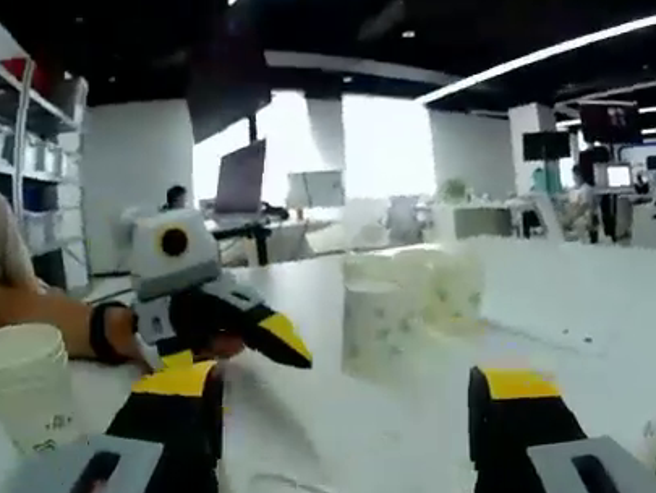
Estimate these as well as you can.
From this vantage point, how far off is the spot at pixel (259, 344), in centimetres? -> The spot at pixel (259, 344) lies at roughly 23.2 cm from the camera.
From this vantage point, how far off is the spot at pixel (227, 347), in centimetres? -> The spot at pixel (227, 347) lies at roughly 29.1 cm from the camera.
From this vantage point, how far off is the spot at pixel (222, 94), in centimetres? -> The spot at pixel (222, 94) lies at roughly 94.5 cm from the camera.
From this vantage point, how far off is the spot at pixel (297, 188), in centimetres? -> The spot at pixel (297, 188) lies at roughly 445.4 cm from the camera.
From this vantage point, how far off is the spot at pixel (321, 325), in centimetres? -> The spot at pixel (321, 325) lies at roughly 43.7 cm from the camera.
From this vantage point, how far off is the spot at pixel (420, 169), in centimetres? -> The spot at pixel (420, 169) lies at roughly 507.1 cm from the camera.
